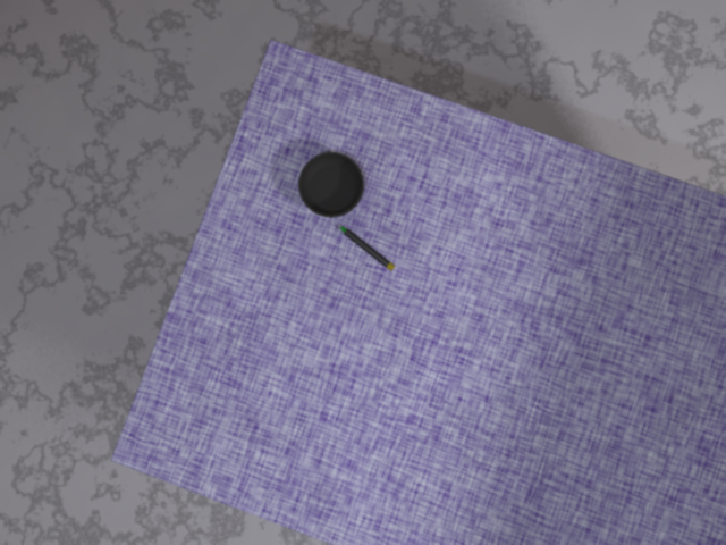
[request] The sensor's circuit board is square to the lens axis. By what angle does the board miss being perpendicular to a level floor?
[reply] 86 deg
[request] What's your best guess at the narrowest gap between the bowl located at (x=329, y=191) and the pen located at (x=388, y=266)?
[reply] 0.6 in
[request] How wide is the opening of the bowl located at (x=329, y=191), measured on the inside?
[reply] 3.2 in
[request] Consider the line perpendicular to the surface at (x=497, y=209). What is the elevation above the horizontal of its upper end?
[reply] 90 deg
